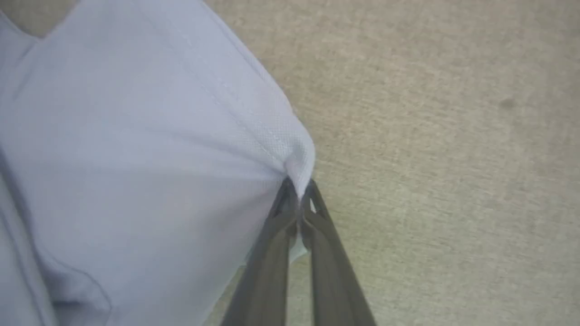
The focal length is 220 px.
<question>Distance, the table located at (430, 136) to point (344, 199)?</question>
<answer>approximately 0.050 metres</answer>
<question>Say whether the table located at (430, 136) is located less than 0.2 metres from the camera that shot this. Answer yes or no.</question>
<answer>yes</answer>
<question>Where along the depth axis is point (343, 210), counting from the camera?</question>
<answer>approximately 0.106 metres</answer>
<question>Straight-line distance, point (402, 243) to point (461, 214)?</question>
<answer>approximately 0.033 metres</answer>
